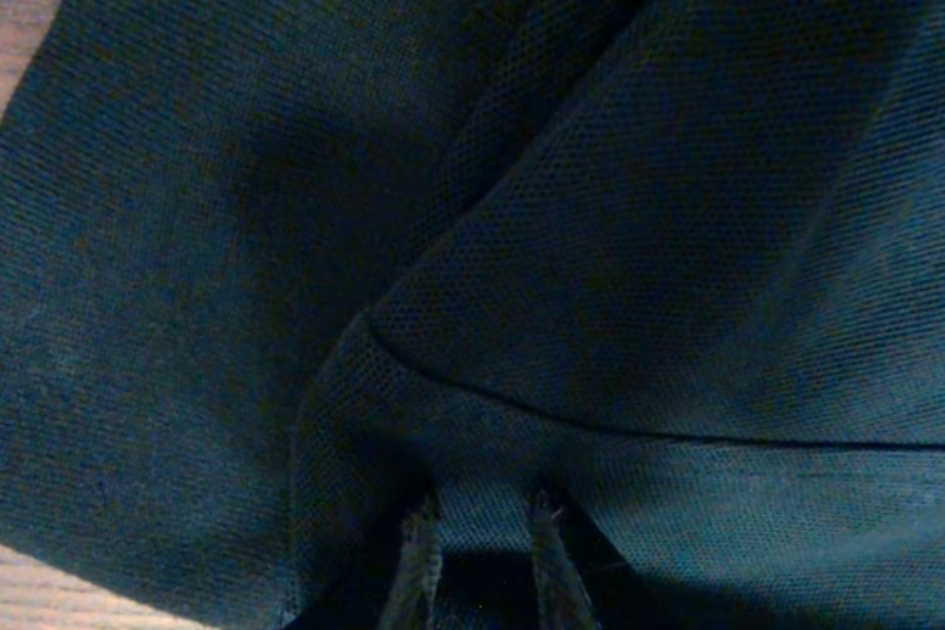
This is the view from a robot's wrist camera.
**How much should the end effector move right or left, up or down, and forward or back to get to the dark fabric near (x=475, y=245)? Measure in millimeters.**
left: 1, up: 45, forward: 9

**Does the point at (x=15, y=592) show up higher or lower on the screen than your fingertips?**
lower

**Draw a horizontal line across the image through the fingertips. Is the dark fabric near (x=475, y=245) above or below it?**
above

